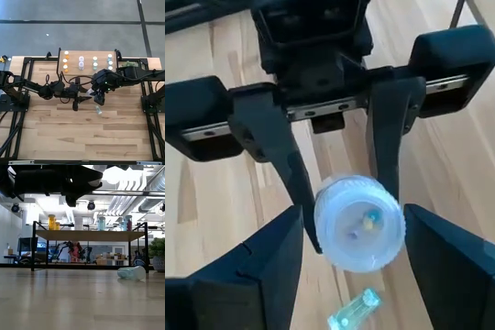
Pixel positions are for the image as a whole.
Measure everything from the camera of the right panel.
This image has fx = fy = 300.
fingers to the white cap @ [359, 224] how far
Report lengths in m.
0.004 m
